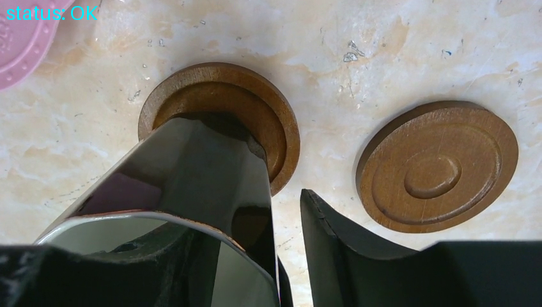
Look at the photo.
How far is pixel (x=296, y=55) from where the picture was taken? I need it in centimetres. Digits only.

16.6

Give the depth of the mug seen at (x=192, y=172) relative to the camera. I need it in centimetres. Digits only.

10.7

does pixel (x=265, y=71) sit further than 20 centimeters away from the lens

No

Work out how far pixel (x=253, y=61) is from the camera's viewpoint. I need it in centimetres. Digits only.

16.8

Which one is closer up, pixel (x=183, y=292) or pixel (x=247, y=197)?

pixel (x=183, y=292)

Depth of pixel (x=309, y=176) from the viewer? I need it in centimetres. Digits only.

21.1

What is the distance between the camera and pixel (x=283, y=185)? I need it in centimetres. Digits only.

20.6

